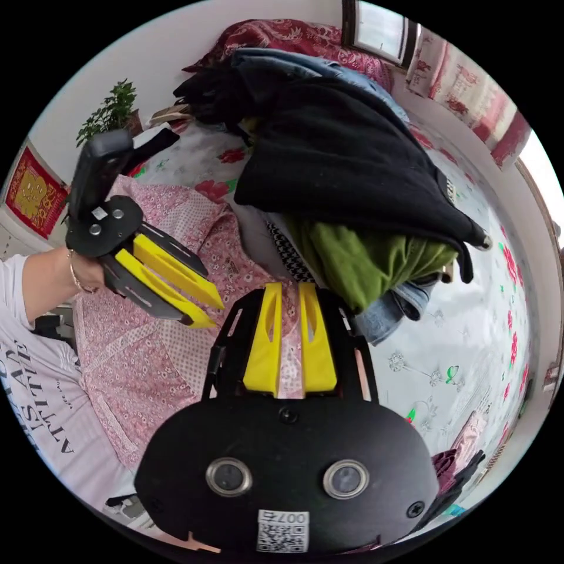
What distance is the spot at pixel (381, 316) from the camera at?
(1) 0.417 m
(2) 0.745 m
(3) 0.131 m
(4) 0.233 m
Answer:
(3) 0.131 m
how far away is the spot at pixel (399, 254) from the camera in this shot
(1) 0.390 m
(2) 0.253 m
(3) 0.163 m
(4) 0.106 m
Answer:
(4) 0.106 m
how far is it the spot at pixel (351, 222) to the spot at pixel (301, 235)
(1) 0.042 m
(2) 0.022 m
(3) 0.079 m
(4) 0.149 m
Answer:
(1) 0.042 m
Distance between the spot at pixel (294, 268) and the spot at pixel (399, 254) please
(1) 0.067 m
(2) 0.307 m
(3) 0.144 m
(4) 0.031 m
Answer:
(3) 0.144 m
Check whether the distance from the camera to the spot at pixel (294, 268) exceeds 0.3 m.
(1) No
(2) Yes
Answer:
(1) No
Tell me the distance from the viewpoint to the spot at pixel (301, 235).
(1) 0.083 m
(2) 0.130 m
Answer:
(2) 0.130 m
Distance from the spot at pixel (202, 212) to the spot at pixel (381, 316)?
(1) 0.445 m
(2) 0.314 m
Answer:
(2) 0.314 m
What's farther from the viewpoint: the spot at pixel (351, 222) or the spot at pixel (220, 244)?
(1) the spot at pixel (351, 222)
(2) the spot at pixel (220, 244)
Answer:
(2) the spot at pixel (220, 244)
